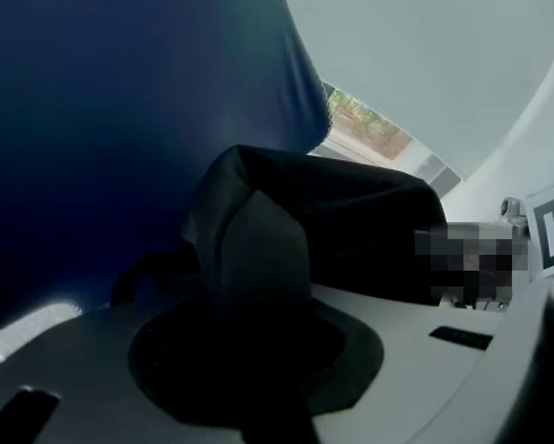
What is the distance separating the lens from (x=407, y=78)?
1.531ft

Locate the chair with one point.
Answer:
(75, 108)

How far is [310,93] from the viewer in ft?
0.794

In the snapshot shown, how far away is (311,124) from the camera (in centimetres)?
27.8

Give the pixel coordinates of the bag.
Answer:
(257,241)

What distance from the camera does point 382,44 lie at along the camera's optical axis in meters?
0.396

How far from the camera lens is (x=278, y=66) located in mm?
191

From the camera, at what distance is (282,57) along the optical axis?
188 mm

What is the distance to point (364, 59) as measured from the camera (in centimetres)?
43.6

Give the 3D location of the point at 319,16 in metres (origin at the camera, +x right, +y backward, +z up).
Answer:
(0.137, -0.347, 0.518)

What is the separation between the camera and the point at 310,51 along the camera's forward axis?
423 millimetres

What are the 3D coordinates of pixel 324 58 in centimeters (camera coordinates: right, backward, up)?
(15.2, -43.6, 44.5)
